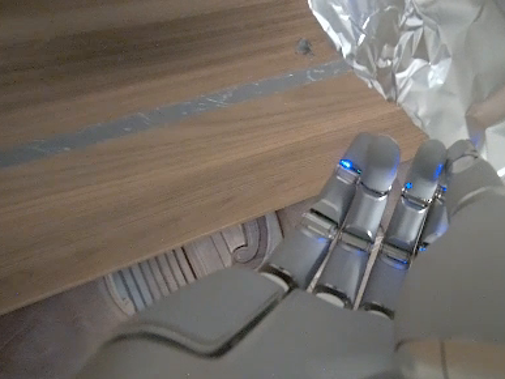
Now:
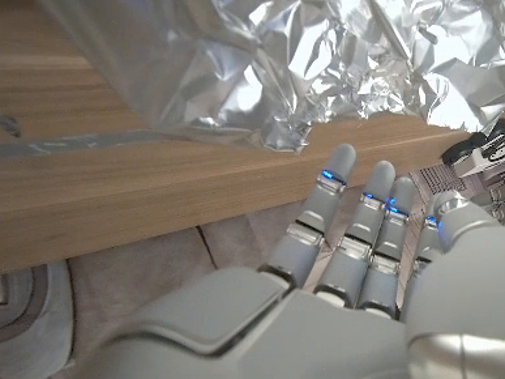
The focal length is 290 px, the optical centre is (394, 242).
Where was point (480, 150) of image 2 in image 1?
out of view
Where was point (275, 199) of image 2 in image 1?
[416, 147]
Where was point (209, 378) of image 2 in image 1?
on the gripper
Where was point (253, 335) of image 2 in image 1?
on the gripper
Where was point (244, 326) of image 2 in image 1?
on the gripper
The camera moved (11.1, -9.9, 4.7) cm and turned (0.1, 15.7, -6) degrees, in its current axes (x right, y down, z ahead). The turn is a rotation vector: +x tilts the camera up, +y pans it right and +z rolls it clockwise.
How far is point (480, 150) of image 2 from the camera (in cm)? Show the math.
In image 1: out of view, so can't triangulate
Depth ≈ 70.4 cm
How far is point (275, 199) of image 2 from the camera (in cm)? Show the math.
In image 1: (416, 147)
Lens distortion: small, but non-square pixels can throw off triangulation
Depth ≈ 49.7 cm
